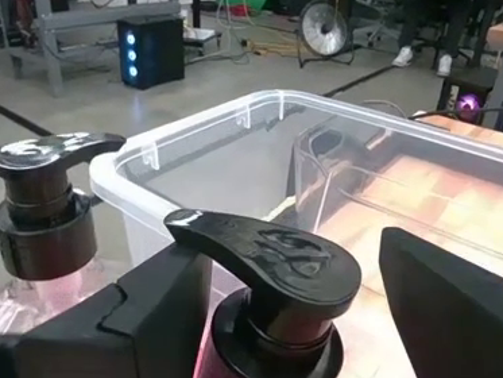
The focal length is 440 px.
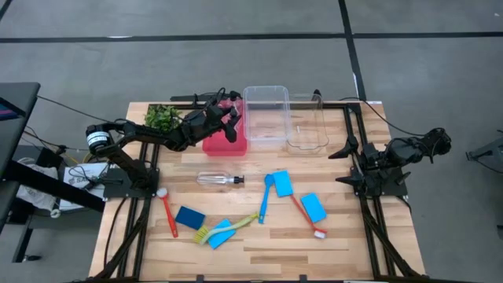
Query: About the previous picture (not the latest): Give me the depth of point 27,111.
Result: 2.8 m or so.
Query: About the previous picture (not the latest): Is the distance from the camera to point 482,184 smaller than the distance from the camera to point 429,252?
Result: No.
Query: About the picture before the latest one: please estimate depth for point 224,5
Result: 5.1 m, roughly.
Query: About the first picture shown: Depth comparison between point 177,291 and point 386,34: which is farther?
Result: My answer is point 386,34.
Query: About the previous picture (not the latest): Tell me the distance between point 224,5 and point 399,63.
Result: approx 2.3 m
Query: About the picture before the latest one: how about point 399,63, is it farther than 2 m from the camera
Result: Yes.
